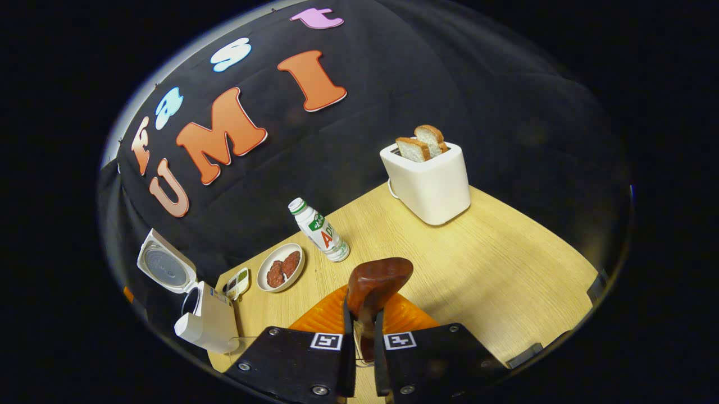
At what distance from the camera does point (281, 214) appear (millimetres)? Approx. 696 millimetres.
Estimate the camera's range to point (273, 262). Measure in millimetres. Approx. 509 millimetres.
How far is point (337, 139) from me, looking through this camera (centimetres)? Approx. 60.6 centimetres.
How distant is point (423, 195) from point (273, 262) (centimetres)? Approx. 50.1 centimetres.
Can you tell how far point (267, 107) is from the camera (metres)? Approx. 0.479 metres.
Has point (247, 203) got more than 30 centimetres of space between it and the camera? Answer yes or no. Yes.
